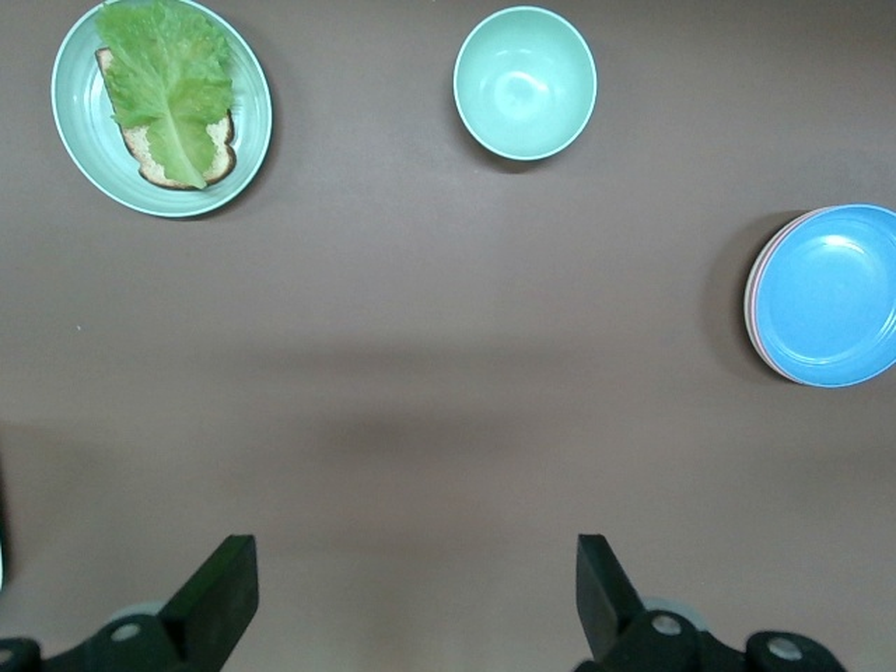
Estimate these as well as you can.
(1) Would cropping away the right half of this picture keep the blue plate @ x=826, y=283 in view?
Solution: no
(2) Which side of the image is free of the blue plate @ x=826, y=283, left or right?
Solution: left
